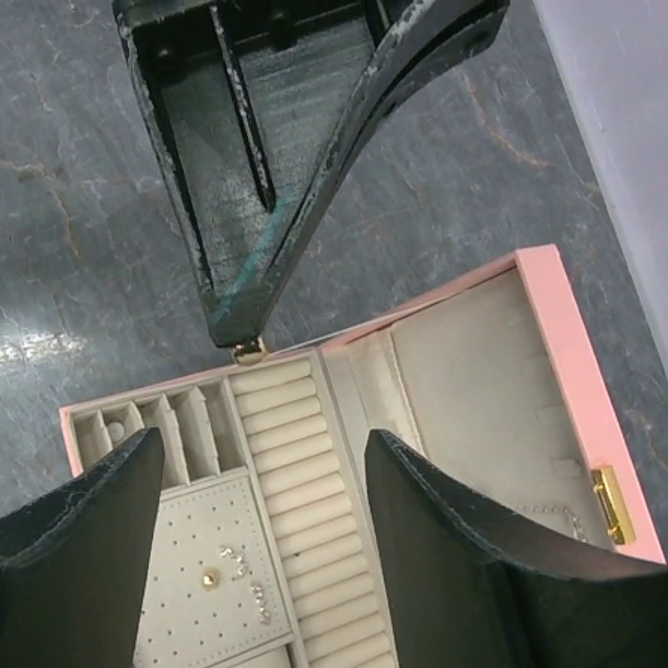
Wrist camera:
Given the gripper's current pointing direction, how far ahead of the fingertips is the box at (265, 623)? 3.1 centimetres.
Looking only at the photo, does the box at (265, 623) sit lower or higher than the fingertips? Lower.
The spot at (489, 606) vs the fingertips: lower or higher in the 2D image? Lower.
